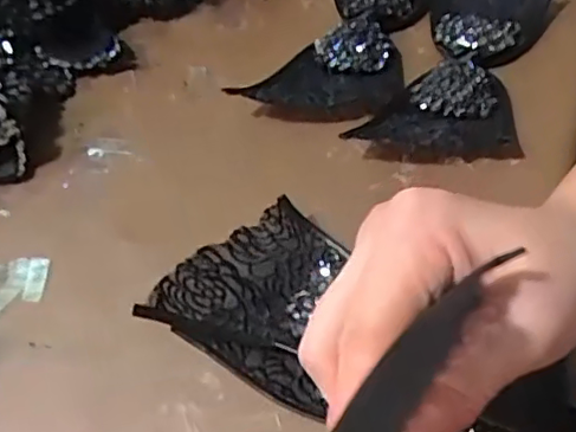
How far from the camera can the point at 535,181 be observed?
404 mm

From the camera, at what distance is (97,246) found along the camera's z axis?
431 millimetres

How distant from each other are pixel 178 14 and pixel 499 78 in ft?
0.808

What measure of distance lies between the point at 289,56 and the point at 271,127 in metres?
0.077

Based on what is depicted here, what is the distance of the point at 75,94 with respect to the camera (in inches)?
20.24

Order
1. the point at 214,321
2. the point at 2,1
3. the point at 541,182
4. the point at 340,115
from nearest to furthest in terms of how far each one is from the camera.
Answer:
the point at 214,321, the point at 541,182, the point at 340,115, the point at 2,1

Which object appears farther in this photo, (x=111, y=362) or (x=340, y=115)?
(x=340, y=115)

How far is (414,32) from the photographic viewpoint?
19.74 inches

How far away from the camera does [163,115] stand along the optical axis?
19.36 inches

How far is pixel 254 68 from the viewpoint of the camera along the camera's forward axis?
1.668 feet

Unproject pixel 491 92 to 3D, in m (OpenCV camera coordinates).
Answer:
(0.132, -0.080, 0.436)

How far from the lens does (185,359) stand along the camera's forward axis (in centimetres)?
36.4

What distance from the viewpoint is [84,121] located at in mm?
497

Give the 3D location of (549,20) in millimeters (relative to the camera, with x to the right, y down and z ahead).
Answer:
(185, -139, 474)

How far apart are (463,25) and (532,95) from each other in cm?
7.6

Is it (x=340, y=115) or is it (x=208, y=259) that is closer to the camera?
(x=208, y=259)

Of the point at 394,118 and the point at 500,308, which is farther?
the point at 394,118

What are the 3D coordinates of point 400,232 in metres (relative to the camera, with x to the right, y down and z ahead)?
(0.034, 0.005, 0.205)

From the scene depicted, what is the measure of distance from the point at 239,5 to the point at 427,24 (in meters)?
0.141

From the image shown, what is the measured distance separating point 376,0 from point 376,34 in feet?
0.108

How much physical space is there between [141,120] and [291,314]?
0.201m

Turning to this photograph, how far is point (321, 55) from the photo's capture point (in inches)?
19.11

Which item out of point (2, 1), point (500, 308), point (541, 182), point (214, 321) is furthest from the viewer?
point (2, 1)
